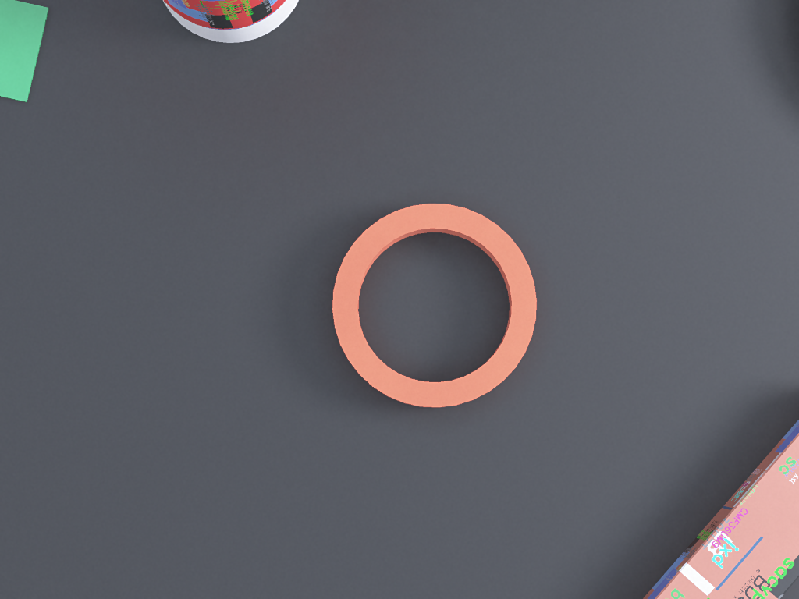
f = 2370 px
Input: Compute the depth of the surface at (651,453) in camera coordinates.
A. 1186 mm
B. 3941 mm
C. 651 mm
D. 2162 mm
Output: A
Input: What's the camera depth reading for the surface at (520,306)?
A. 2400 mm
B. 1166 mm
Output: B
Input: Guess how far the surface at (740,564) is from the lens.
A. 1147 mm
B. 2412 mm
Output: A
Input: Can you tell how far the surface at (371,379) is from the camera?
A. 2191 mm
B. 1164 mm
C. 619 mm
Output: B
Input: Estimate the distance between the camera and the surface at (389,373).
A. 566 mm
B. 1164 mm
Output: B
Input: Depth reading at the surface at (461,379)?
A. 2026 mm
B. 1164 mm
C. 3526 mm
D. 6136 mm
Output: B
